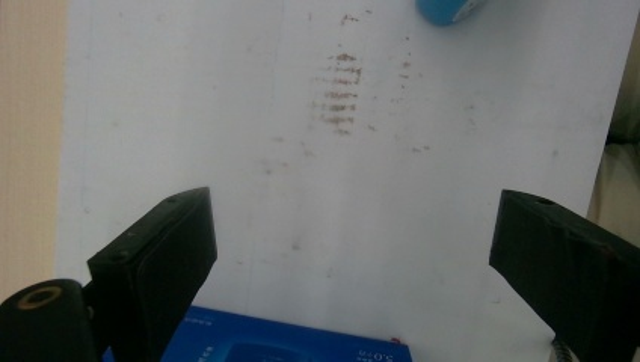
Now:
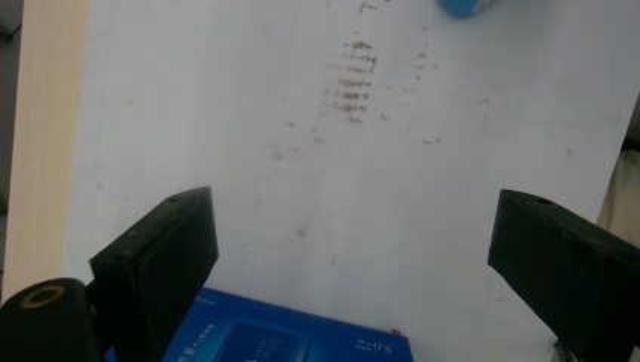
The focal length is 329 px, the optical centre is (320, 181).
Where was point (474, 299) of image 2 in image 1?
[471, 303]
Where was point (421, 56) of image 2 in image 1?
[406, 65]
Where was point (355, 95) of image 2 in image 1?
[342, 107]
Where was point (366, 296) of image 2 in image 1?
[364, 306]
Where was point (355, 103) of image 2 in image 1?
[342, 115]
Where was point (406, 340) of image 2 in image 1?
[407, 348]
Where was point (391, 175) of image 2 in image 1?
[382, 185]
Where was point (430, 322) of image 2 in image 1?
[429, 328]
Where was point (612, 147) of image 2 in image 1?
[595, 146]
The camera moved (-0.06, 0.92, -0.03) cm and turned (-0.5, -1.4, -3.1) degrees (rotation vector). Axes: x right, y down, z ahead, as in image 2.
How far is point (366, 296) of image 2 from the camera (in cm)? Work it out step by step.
In image 1: (364, 306)
Lens distortion: small
With the camera's turn undone = (364, 306) rotated by (0.5, 1.4, 3.1) degrees = (365, 306)
Disparity in y = 306 − 296 = 10 px
Pixels from centre = 306 − 181 = 125 px
Depth = (focal length × move down − pixels from centre × move ahead) ÷ disparity = (329 × 0.92 − 125 × (-0.03)) ÷ 10 = (302.68 − (-3.75)) ÷ 10 = 306.43 ÷ 10 = 30.6 cm
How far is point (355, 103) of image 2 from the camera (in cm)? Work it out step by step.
In image 1: (342, 115)
Lens distortion: small
With the camera's turn undone = (342, 115) rotated by (0.5, 1.4, 3.1) degrees = (354, 113)
Disparity in y = 113 − 103 = 10 px
Pixels from centre = 113 − 181 = -68 px
Depth = (focal length × move down − pixels from centre × move ahead) ÷ disparity = (329 × 0.92 − (-68) × (-0.03)) ÷ 10 = (302.68 − 2.04) ÷ 10 = 300.64 ÷ 10 = 30.1 cm
